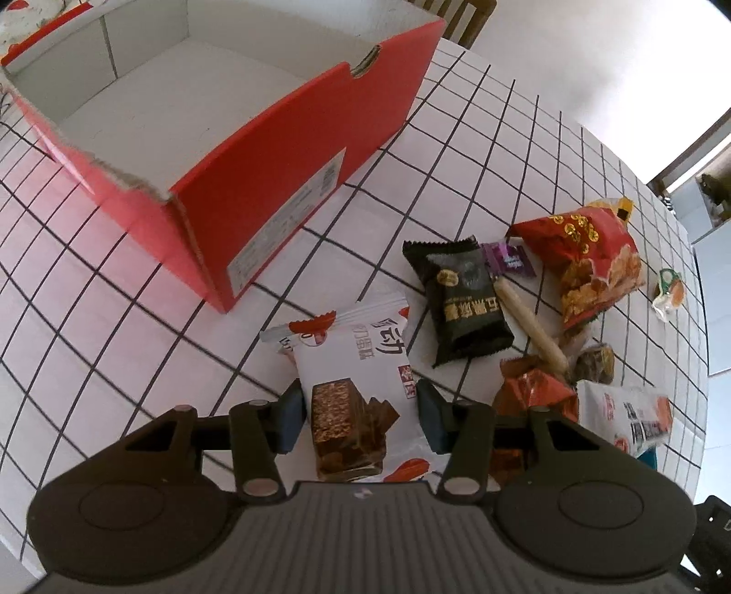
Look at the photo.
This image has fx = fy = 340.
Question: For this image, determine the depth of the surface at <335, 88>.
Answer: ~4.7 inches

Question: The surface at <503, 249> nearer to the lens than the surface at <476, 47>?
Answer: yes

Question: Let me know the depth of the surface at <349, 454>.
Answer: ~4.6 inches

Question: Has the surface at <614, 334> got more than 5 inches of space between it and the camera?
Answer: yes

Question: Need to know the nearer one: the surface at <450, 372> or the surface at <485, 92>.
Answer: the surface at <450, 372>

